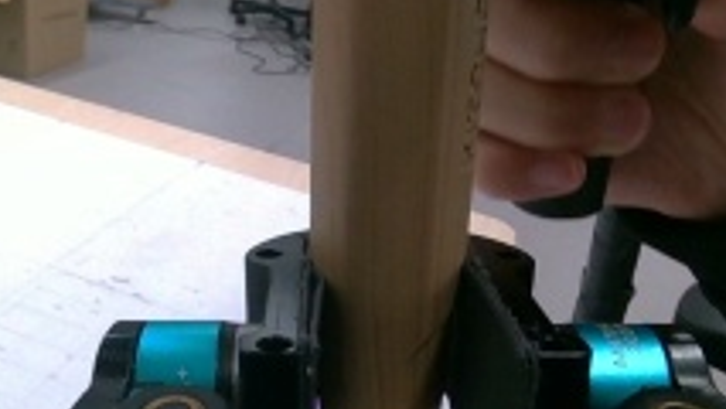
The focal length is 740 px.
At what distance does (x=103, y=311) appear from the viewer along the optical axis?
0.375 m

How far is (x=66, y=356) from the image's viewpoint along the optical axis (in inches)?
13.29

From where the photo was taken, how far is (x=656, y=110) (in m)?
0.232

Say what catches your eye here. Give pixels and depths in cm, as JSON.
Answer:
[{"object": "handle", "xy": [390, 161], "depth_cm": 9.1}]

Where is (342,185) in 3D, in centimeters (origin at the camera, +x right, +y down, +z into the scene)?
(-0.3, -0.2, 9.3)

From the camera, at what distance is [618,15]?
18.4cm

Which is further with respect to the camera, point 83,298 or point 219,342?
point 83,298

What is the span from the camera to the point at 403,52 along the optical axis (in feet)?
0.289

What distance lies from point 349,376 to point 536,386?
31mm

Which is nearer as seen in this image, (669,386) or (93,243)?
(669,386)

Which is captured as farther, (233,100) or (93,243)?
(233,100)

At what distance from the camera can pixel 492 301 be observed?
9.1cm

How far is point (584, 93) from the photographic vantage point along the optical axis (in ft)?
0.634

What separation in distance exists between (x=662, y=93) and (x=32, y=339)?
0.955ft

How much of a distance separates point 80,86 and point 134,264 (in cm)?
238.1

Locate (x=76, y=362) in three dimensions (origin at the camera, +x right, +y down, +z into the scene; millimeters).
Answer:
(-135, 75, 336)

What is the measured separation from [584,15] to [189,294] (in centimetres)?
28.7

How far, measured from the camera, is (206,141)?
0.628 m
